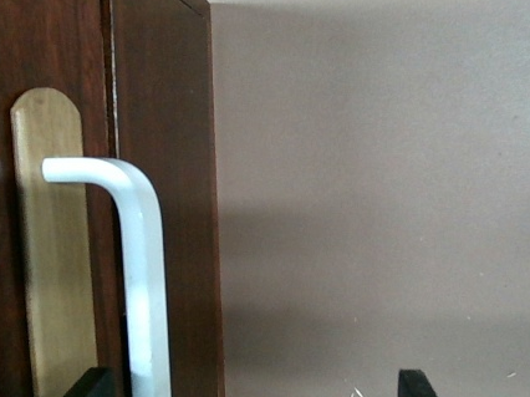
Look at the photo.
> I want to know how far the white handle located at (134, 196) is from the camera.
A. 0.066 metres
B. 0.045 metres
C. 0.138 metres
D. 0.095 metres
C.
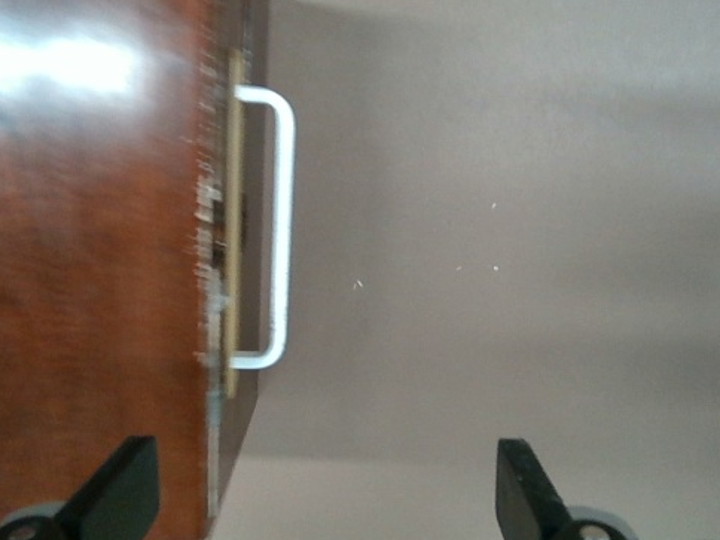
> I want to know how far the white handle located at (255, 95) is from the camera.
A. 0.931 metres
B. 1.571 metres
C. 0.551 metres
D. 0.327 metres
D.
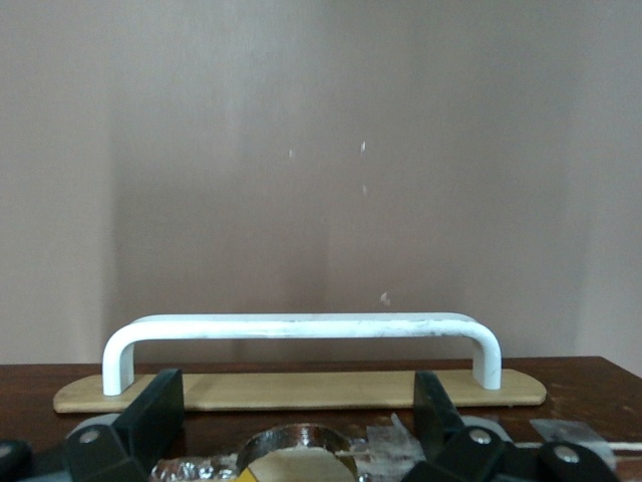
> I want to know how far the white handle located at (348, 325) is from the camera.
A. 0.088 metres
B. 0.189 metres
B.
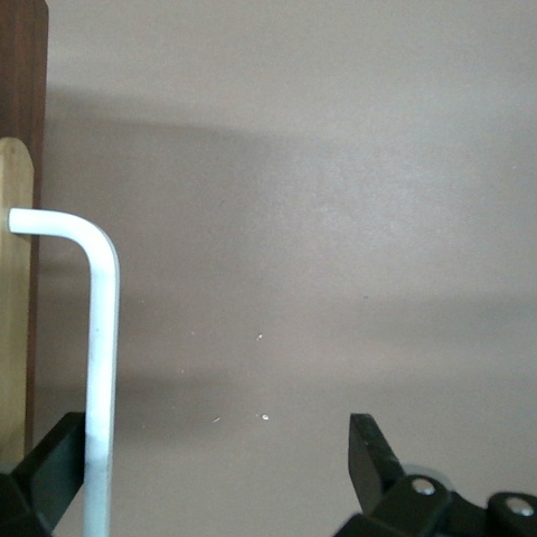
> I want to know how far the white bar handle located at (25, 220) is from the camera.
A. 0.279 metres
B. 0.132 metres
B.
